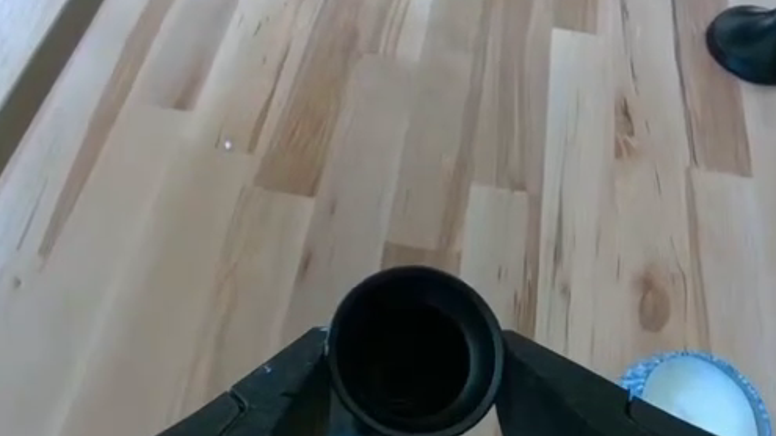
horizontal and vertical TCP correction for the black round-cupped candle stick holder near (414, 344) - right by 0.0 centimeters; up by 0.3 centimeters
